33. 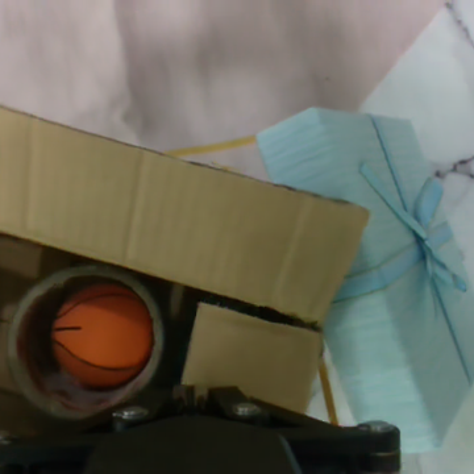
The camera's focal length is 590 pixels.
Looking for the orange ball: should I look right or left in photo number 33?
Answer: left
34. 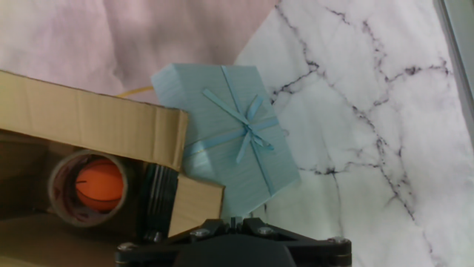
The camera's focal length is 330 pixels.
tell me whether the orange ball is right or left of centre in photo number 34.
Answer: left
